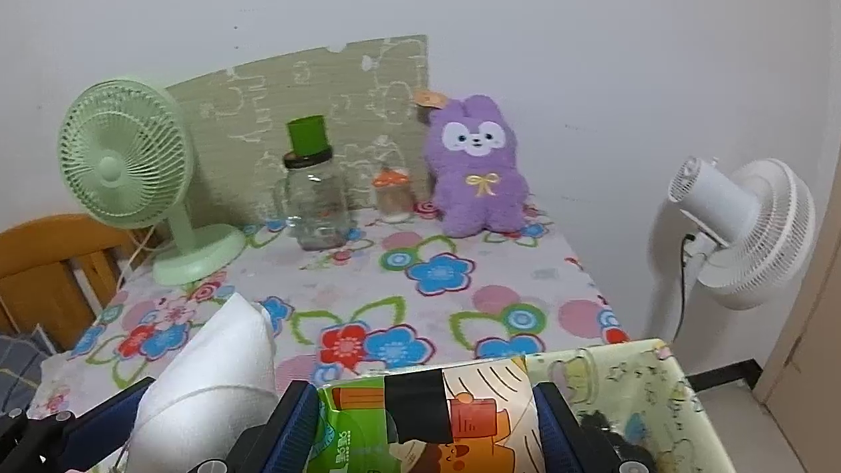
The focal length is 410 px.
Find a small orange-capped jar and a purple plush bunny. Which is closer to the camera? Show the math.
Small orange-capped jar: at (393, 195), depth ~ 61.0 cm
Purple plush bunny: at (476, 165), depth ~ 55.1 cm
Comparison: 55.1 < 61.0
Closer: purple plush bunny
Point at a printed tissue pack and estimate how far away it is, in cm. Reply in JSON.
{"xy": [433, 462], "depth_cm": 9.8}
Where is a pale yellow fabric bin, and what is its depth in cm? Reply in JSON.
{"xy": [660, 395], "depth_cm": 22.0}
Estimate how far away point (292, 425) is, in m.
0.094
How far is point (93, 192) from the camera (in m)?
0.412
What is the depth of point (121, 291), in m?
0.551
